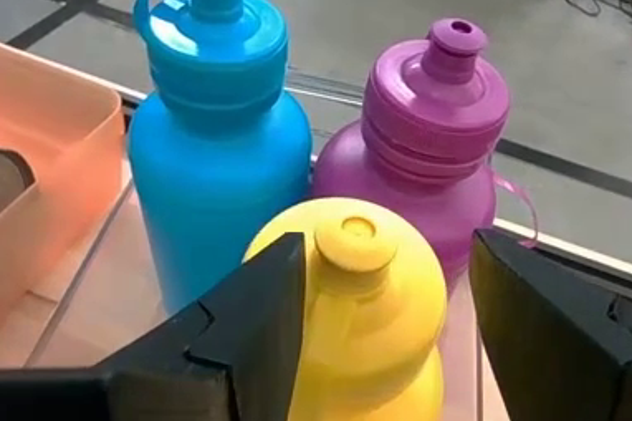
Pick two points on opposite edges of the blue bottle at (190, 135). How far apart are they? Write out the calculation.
Physical size ≈ 6.8 cm
Edges: (127, 150), (303, 110)
Apparent size = √((303 − 127)² + (150 − 110)²) = 180 px
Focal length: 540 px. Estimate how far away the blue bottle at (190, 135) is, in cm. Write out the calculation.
Distance = focal length × physical size ÷ apparent size = 540 × 6.8 ÷ 180 = 20.4 cm
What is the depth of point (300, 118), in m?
0.214
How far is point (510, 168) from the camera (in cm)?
163.0
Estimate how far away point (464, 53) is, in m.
0.162
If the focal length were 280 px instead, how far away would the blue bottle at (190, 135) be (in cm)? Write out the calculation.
Distance = focal length × physical size ÷ apparent size = 280 × 6.8 ÷ 180 = 10.6 cm
